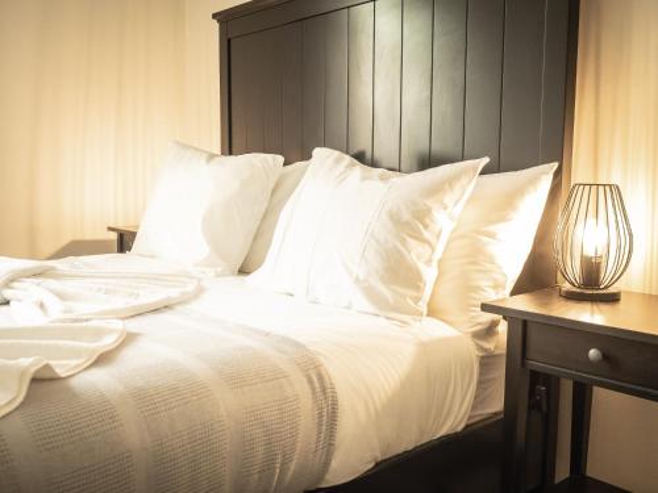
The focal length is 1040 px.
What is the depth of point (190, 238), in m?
3.227
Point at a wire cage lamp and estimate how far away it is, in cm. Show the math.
Position in the image: (592, 242)
Opposite edges: (590, 299), (596, 184)
Span in pixels = √((596 - 590)² + (299 - 184)²) = 115 px
Real span ≈ 27.8 cm
Distance from the camera = focal length × real span / span in pixels = 1040 × 27.8 / 115 = 251.4 cm
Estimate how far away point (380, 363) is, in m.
2.346
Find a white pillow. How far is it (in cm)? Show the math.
Position in the image: (365, 233)
Opposite edges: (252, 275), (486, 162)
Span in pixels = √((486 - 252)² + (275 - 162)²) = 260 px
Real span ≈ 65.4 cm
Distance from the camera = focal length × real span / span in pixels = 1040 × 65.4 / 260 = 261.6 cm
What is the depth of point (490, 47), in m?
2.834
